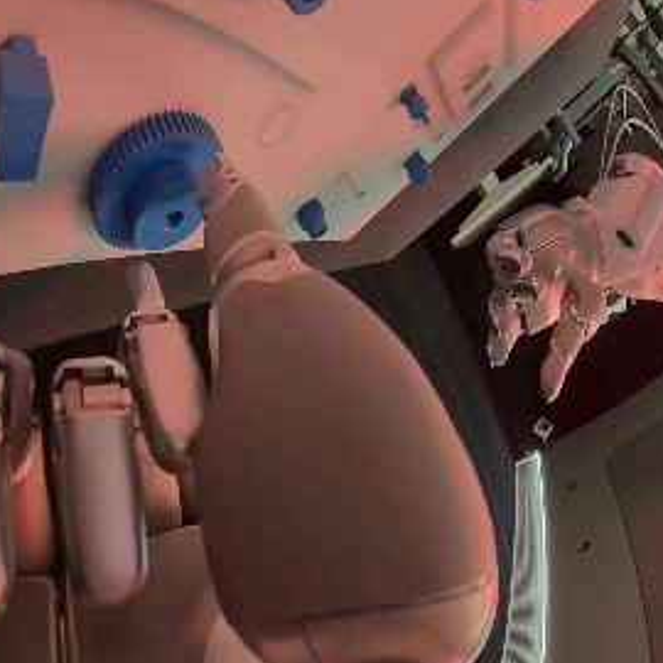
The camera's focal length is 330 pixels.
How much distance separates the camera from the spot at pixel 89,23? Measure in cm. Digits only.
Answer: 5.4
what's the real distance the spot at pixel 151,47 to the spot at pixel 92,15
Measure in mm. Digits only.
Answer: 21
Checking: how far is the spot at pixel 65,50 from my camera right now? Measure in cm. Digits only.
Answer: 5.4
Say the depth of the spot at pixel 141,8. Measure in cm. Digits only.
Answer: 6.1
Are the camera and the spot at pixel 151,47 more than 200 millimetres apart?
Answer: No
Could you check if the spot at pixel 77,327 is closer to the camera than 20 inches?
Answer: Yes
